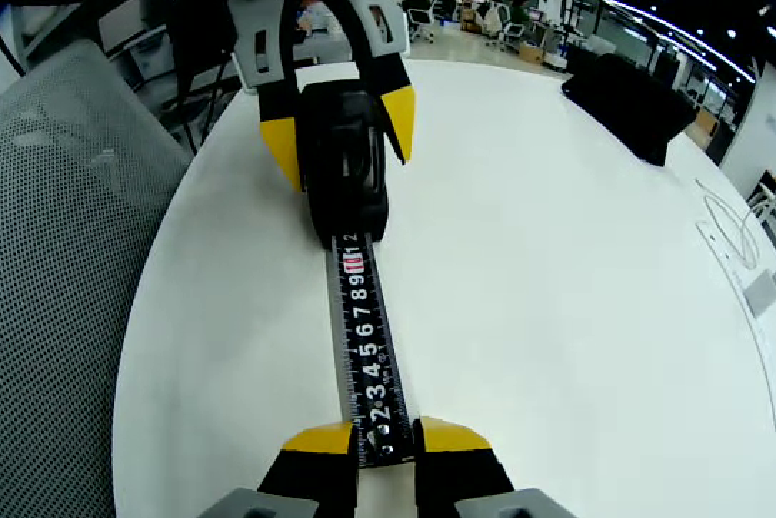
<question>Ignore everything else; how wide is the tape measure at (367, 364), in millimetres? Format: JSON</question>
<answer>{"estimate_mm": 25}</answer>
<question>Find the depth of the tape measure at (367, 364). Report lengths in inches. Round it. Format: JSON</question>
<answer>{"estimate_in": 5}</answer>
